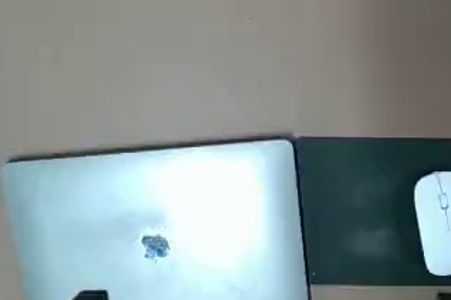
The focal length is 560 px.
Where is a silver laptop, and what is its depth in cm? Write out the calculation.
Pixel: (191, 237)
Edge pixels: (19, 257), (302, 233)
Span in the image = √((302 − 19)² + (257 − 233)²) = 284 px
Actual span ≈ 30.3 cm
Distance from the camera = focal length × actual span / span in the image = 560 × 30.3 / 284 = 59.7 cm
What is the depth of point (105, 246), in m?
0.580
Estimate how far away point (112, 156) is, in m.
0.563
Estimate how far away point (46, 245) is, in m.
0.582
